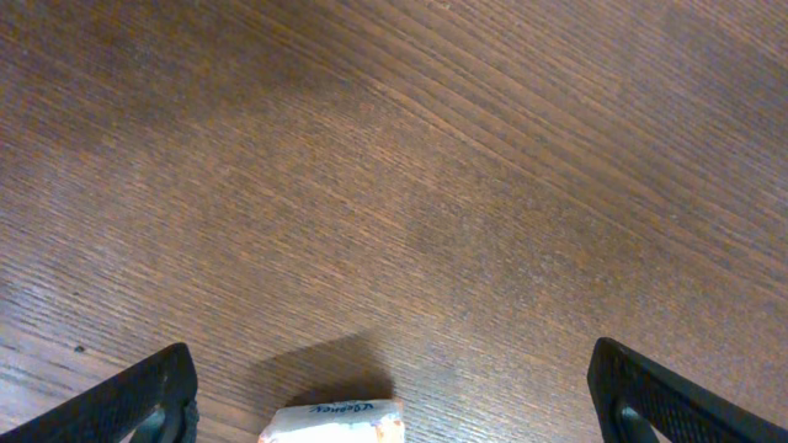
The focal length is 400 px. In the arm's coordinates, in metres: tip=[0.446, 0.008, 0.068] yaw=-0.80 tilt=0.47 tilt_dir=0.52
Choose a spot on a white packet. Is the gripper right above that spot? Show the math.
White packet: at (349, 422)
Going straight down, the gripper lands at: (370, 301)
Gap right in the picture ≈ -0.009 m
Gap up in the picture ≈ -0.041 m
Picture right, in the arm's axes = (cos(yaw), sin(yaw)) = (cos(-0.80), sin(-0.80)) = (0.697, -0.717)
Picture up, in the arm's axes = (-sin(yaw), cos(yaw)) = (0.717, 0.697)
Move = gap right × picture right + gap up × picture up = -0.009 × (0.697, -0.717) + (-0.041) × (0.717, 0.697) = (-0.036, -0.022) m
Target = tip + move = (0.446, 0.008) + (-0.036, -0.022) = (0.410, -0.014) m
Distance to move = √((-0.036)² + (-0.022)²) = 0.042 m
Lined up (within 0.02 m)? 0.042 ≥ 0.02, so no
